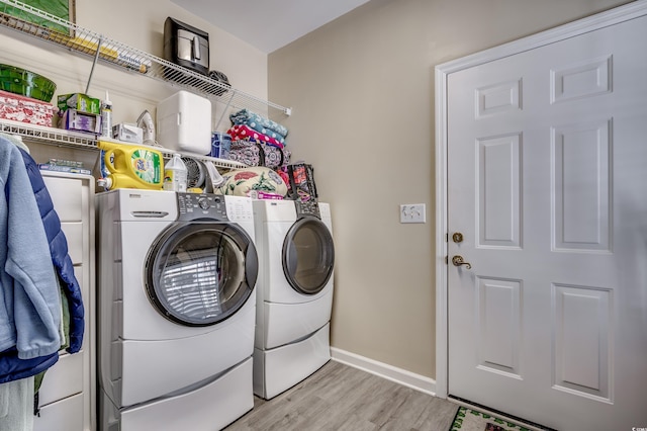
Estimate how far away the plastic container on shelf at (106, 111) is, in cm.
168.1
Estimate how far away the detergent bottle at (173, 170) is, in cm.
159.1
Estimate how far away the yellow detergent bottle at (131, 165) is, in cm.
147.0
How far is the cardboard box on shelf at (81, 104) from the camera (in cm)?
159.8
